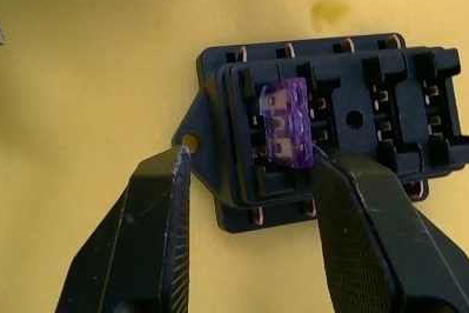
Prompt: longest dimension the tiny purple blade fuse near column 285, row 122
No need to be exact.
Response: My estimate is 2 cm.

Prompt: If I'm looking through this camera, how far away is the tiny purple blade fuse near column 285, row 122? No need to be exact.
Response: Maybe 11 cm.

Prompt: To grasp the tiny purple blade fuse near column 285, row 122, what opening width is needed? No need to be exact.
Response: Best guess: 1 cm.

